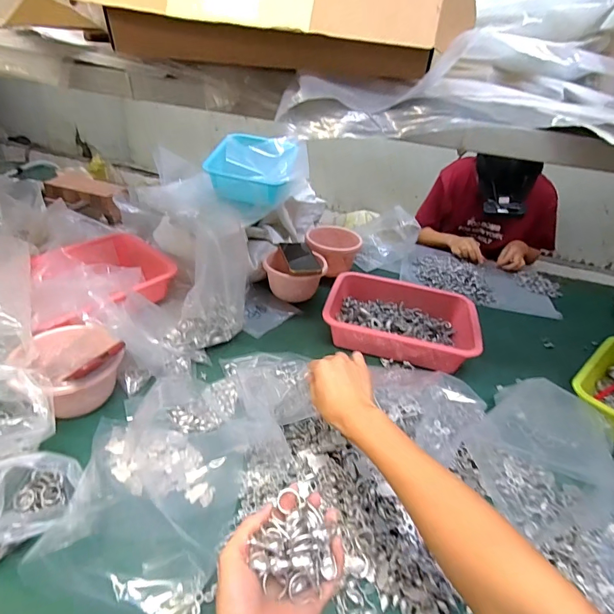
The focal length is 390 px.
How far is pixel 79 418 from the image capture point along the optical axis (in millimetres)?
590

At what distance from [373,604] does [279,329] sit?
516 mm

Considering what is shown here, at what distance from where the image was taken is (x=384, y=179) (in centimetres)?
219.9

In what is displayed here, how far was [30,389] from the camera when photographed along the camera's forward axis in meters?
0.449

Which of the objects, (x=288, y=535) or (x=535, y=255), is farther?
(x=535, y=255)

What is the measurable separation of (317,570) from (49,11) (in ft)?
2.288

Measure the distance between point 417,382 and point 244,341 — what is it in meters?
0.349

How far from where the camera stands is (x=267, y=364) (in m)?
0.697

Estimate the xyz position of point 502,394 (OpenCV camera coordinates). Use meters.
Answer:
(0.344, 0.155, 0.689)

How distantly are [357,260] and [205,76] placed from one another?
2.457 feet

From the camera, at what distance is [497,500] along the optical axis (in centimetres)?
54.6

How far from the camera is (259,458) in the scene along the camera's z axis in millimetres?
558

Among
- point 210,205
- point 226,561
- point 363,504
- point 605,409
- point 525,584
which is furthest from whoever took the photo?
point 210,205

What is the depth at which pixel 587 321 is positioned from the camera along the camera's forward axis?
1.009m

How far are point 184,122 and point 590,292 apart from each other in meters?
2.383

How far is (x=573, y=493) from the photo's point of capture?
558 millimetres

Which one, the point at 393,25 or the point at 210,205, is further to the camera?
the point at 210,205

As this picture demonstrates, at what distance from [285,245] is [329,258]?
133mm

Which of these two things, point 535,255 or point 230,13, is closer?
point 230,13

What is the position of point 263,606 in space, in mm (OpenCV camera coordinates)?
(-32, 223, 291)

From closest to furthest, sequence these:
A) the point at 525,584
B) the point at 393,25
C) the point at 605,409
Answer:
the point at 525,584, the point at 393,25, the point at 605,409

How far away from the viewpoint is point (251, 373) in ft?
2.224

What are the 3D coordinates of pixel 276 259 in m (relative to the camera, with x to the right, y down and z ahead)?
(-0.073, -0.113, 0.939)
